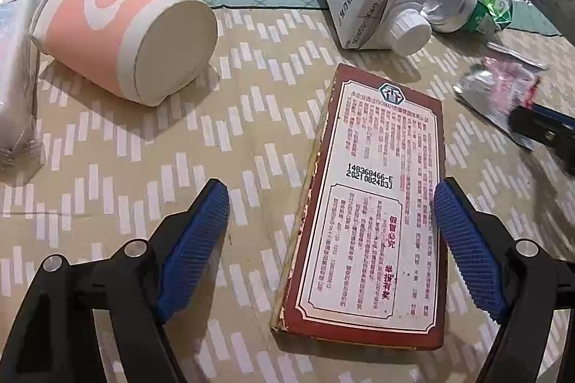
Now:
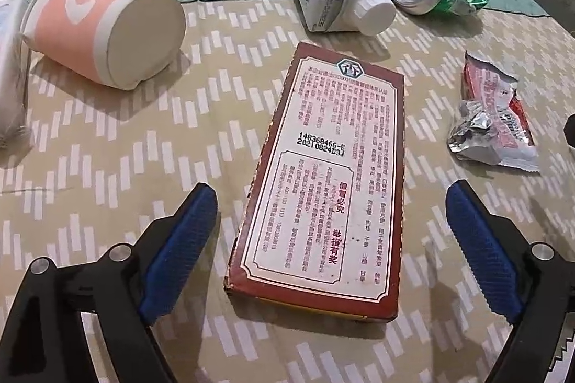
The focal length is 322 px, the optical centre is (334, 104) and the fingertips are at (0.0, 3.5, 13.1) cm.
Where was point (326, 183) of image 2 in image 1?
[376, 218]
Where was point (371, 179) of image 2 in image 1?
[418, 212]
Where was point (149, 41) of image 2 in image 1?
[179, 54]
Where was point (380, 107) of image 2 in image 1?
[422, 135]
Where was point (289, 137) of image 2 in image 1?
[337, 168]
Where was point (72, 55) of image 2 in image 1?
[92, 64]
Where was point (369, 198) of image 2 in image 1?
[417, 231]
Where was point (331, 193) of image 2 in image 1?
[382, 228]
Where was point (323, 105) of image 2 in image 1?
[368, 133]
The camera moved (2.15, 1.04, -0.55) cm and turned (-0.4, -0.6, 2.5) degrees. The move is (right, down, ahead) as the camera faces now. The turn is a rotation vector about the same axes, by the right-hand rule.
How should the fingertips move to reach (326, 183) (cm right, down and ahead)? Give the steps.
Same point in image 1: (376, 218)
Lens distortion: small
With the camera's turn undone = (376, 218) rotated by (0.4, 0.6, -2.5) degrees = (384, 214)
Disparity in x = 384 - 326 = 58 px
Pixels from centre = 384 - 334 = 50 px
Depth = (focal length * move right - pixels from centre * move ahead) / disparity = (322 * 2.15 - 50 * (-0.55)) / 58 = (692.3 - (-27.5)) / 58 = 719.8 / 58 = 12.4 cm
Right of the camera = (x - centre x) * depth / focal length = (326 - 334) * 12.4 / 322 = -0.3 cm
Down from the camera = (y - centre y) * depth / focal length = (183 - 104) * 12.4 / 322 = 3.0 cm
From the fingertips = (right, down, depth) - fingertips = (-0.3, 3.0, 12.4) - (0.0, 3.5, 13.1) = (-0.3, -0.5, -0.7) cm
Between the fingers? yes
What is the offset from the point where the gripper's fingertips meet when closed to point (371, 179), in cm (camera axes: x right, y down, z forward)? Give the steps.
Same point in image 1: (418, 212)
Lens distortion: too large to triangulate
Depth ≈ 12.3 cm
Right of the camera = (x - centre x) * depth / focal length = (371 - 334) * 12.3 / 322 = 1.4 cm
Down from the camera = (y - centre y) * depth / focal length = (179 - 104) * 12.3 / 322 = 2.9 cm
From the fingertips = (right, down, depth) - fingertips = (1.4, 2.9, 12.3) - (0.0, 3.5, 13.1) = (1.4, -0.6, -0.8) cm
Between the fingers? yes
